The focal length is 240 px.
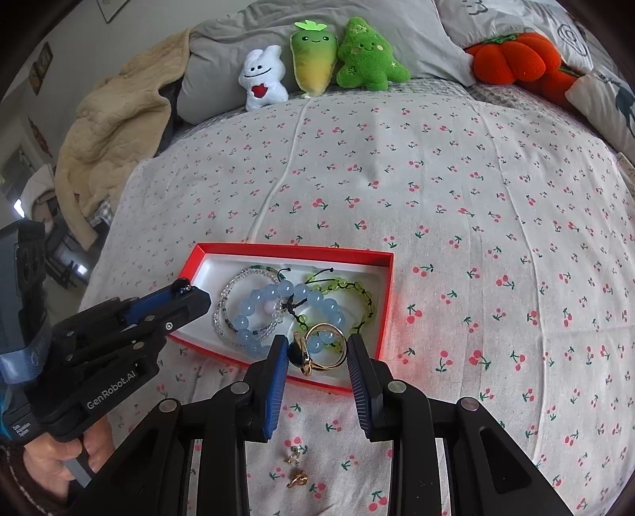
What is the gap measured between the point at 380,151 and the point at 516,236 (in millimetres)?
191

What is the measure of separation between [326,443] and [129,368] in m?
0.14

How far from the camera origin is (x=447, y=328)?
0.17 meters

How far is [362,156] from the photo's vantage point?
28.1cm

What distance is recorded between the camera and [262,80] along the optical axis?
42.6 centimetres

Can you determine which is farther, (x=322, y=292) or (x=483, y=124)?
(x=483, y=124)

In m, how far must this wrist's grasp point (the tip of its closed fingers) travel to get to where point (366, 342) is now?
0.03

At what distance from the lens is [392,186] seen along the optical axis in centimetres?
25.2

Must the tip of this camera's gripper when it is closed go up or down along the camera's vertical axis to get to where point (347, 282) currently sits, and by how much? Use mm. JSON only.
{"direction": "up", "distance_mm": 35}

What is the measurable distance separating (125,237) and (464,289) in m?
0.60

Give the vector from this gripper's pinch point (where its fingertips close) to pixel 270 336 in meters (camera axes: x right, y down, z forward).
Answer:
(-0.034, 0.004, 0.036)

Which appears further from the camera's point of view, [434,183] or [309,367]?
[434,183]

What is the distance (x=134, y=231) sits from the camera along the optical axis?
0.40 m

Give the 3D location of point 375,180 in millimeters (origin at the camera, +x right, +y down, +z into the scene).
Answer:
(66, -115, 261)

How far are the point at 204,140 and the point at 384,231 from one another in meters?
0.41

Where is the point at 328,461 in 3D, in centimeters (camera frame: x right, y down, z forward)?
(0.7, 13.2, 14.1)

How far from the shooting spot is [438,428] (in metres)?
0.06

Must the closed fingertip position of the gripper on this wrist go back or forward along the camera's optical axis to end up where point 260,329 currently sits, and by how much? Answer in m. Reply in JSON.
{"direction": "forward", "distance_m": 0.038}

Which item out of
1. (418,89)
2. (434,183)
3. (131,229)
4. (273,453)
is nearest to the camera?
(273,453)

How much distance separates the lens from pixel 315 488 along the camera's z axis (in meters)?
0.13

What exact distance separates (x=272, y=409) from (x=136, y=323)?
0.454 feet

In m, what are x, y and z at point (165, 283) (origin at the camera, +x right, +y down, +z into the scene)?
(-0.197, 0.006, 0.270)

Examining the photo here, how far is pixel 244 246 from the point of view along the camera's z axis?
195mm

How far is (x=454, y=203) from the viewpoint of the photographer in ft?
0.74

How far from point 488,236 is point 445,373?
0.444 feet

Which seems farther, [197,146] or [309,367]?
[197,146]

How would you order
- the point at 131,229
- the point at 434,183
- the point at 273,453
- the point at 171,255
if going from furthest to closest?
the point at 131,229, the point at 171,255, the point at 434,183, the point at 273,453
